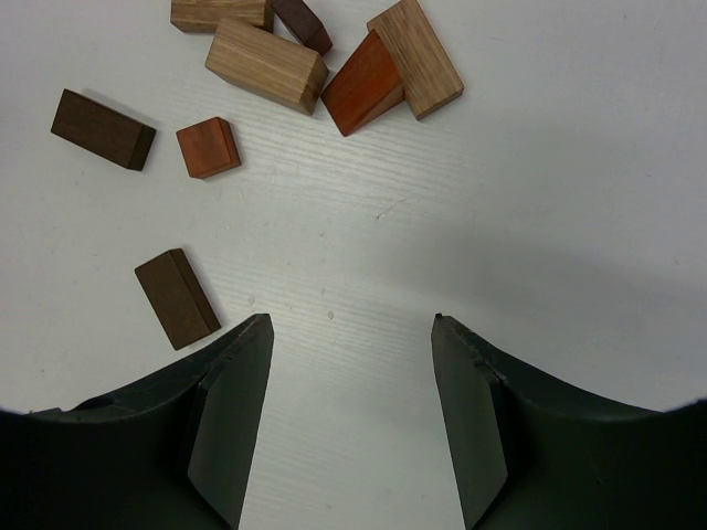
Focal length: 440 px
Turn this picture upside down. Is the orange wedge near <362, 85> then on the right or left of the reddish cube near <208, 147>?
Left.
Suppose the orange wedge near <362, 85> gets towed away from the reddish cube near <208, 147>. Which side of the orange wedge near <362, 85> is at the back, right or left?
Left.
